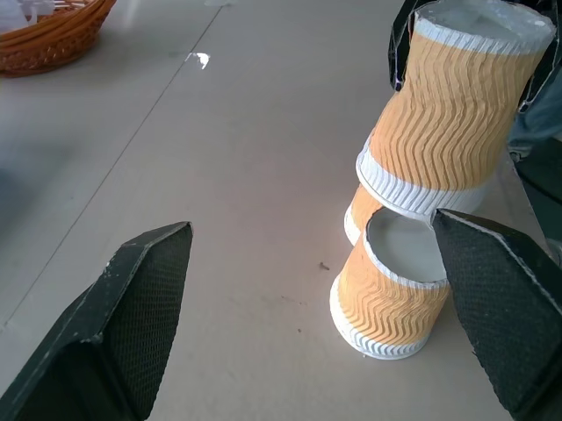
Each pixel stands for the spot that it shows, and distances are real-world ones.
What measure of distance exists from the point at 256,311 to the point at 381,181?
0.130 metres

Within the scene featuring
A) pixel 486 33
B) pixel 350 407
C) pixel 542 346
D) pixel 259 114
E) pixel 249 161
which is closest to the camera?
pixel 542 346

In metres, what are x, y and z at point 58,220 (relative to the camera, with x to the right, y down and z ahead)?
(-0.189, 0.006, 0.291)

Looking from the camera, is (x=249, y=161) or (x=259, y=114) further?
(x=259, y=114)

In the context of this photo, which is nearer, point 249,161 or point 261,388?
point 261,388

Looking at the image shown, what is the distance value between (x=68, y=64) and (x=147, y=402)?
51.5 cm

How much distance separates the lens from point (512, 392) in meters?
0.068

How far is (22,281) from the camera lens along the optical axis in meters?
0.256

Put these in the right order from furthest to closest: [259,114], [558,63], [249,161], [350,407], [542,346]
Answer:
[259,114], [249,161], [350,407], [558,63], [542,346]

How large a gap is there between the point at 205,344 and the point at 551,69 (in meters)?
0.235

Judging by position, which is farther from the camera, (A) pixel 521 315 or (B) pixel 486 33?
(B) pixel 486 33

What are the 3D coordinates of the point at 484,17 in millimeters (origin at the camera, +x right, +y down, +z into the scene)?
(82, -79, 137)

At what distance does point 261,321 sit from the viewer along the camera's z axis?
0.238 metres

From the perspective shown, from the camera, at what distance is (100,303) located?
0.062 metres

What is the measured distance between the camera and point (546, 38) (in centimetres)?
12.6

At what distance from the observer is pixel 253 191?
1.027 ft

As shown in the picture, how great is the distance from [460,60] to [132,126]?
33.5cm

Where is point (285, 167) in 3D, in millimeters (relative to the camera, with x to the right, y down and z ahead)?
(5, -44, 333)

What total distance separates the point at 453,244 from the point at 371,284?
0.313 ft

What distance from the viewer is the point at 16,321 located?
9.33 inches

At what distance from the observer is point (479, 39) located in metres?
0.121

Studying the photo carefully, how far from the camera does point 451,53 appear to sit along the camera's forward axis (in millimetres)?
125
